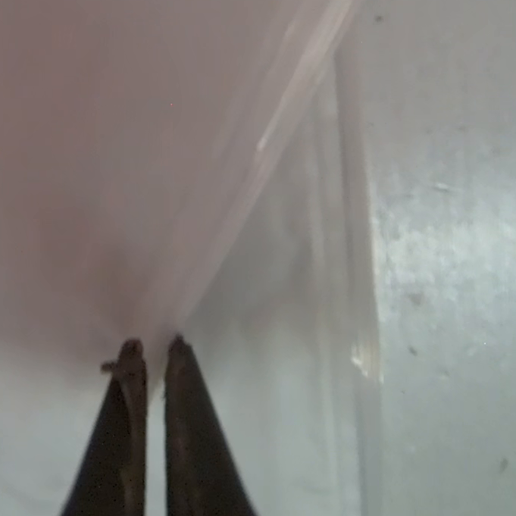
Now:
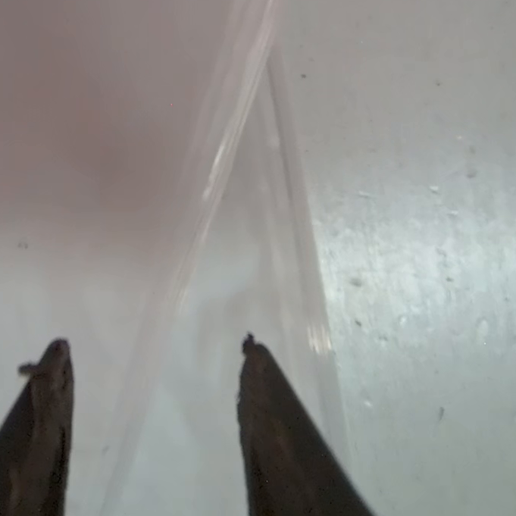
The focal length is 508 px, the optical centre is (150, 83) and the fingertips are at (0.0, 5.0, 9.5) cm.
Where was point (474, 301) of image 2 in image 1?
out of view
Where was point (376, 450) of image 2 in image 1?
[416, 503]
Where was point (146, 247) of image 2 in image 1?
[158, 248]
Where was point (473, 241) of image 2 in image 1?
out of view
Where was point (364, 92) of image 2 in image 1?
[463, 47]
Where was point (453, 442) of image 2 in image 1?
[514, 499]
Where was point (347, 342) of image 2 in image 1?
[396, 373]
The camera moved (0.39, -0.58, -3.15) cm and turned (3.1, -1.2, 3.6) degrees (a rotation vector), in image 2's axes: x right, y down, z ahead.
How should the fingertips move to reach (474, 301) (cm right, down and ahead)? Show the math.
Match in image 1: out of view, so can't triangulate
Depth: about 11.8 cm
Right of the camera: about 7.5 cm
Down from the camera: about 4.8 cm
Offset = (right, down, depth) - fingertips = (7.5, 4.8, 11.8) - (0.0, 5.0, 9.5) = (7.5, -0.2, 2.3) cm
If I closed now, would that point be between the fingertips? no
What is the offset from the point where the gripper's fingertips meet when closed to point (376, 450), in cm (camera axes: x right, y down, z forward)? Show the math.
Match in image 1: (416, 503)
Lens distortion: small
With the camera's turn undone = (416, 503) rotated by (-3.1, 1.2, -3.6) degrees = (471, 538)
Shift in x = 471 - 376 = 95 px
Pixels from centre = 471 - 150 = 321 px
Depth = (focal length * move right - pixels from centre * move ahead) / shift = (508 * 0.39 - 321 * (-3.15)) / 95 = (198.12 - (-1011.15)) / 95 = 1209.27 / 95 = 12.7 cm
Right of the camera: about 5.7 cm
Down from the camera: about 8.6 cm
Offset = (right, down, depth) - fingertips = (5.7, 8.6, 12.7) - (0.0, 5.0, 9.5) = (5.7, 3.6, 3.2) cm
If I closed now, would that point be between the fingertips? no
